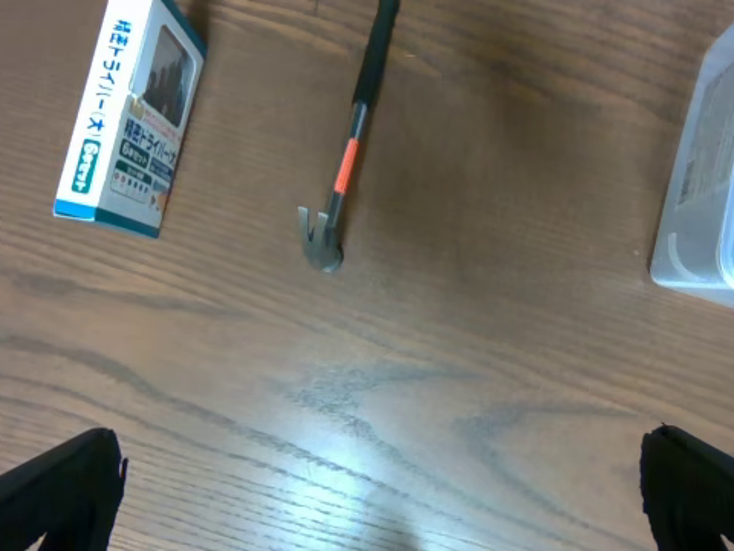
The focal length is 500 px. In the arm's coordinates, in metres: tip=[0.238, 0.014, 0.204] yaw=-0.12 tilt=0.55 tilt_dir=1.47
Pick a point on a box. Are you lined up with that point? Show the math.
Box: at (150, 54)
Spot straight below the gripper: (396, 364)
Error right in the picture: about -0.133 m
Error up in the picture: about 0.166 m
Picture right, in the arm's axes = (cos(yaw), sin(yaw)) = (cos(-0.12), sin(-0.12)) = (0.993, -0.120)
Picture up, in the arm's axes = (-sin(yaw), cos(yaw)) = (0.120, 0.993)
Move = error right * picture right + error up * picture up = -0.133 * (0.993, -0.120) + 0.166 * (0.120, 0.993) = (-0.112, 0.181) m
New position = tip + move = (0.238, 0.014) + (-0.112, 0.181) = (0.126, 0.195) m
Distance to move = sqrt((-0.112)^2 + 0.181^2) = 0.213 m
Lined up (within 0.02 m)? 0.213 >= 0.02, so no
